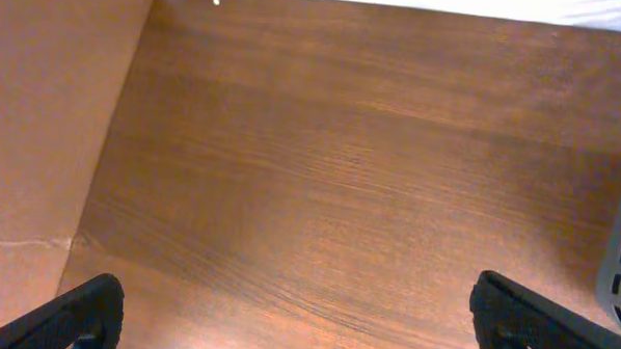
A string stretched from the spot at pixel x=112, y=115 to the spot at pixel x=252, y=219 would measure 28 cm.
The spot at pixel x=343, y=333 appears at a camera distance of 40 cm.
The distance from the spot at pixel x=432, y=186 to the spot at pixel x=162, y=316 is 39 cm.
